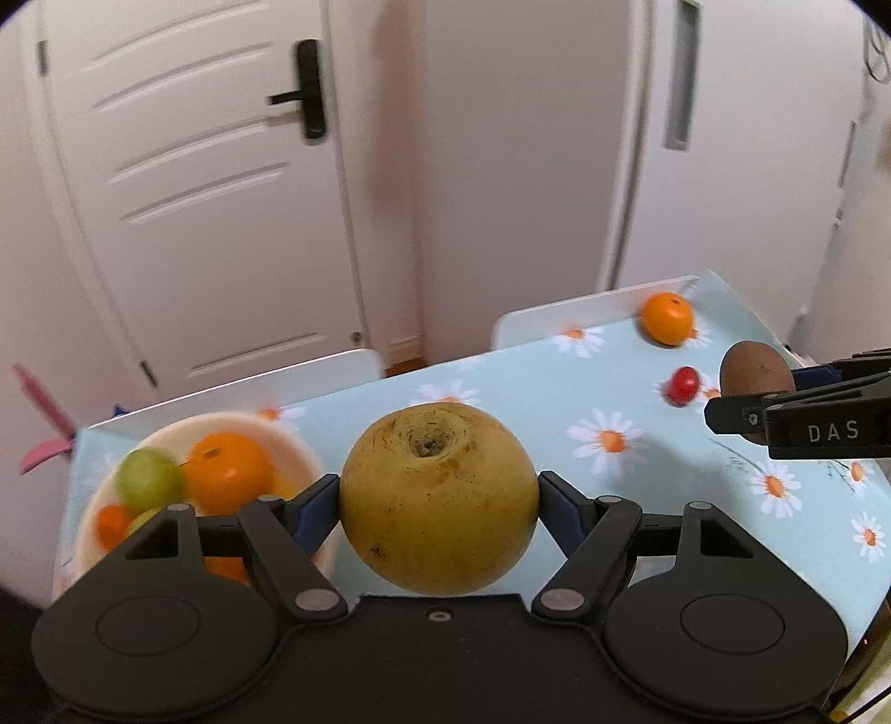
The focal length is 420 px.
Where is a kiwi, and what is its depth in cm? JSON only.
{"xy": [753, 368], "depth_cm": 16.2}
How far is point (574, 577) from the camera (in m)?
0.066
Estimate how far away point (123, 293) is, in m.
0.948
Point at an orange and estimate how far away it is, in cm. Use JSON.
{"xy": [666, 315], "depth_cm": 36.8}
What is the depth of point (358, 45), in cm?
77.5
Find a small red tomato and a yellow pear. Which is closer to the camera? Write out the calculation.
Small red tomato: at (682, 388), depth: about 31.5 cm
Yellow pear: at (437, 483), depth: about 11.3 cm
Comparison: 11.3 < 31.5
Closer to the camera: yellow pear
